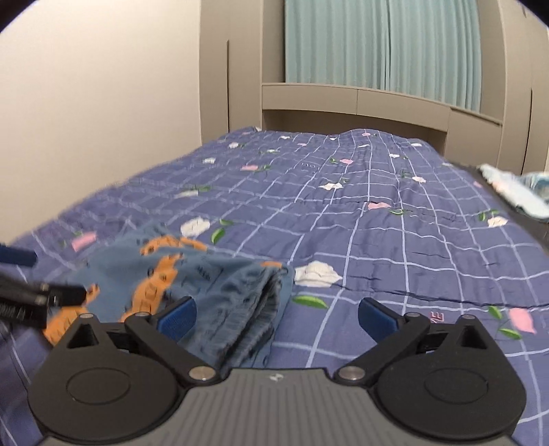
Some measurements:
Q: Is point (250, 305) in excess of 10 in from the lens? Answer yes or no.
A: No.
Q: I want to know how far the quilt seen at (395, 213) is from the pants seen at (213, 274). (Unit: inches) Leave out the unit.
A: 12.1
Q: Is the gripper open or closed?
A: The gripper is open, with its two fingers apart.
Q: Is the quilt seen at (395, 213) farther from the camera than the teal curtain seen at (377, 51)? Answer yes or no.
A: No.
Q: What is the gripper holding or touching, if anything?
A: Nothing that can be seen
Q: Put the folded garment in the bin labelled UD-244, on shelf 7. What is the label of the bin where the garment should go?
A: UD-244
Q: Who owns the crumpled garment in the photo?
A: The photo can't show who owns the garment.
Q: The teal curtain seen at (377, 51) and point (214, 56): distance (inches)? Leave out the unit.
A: 55.7
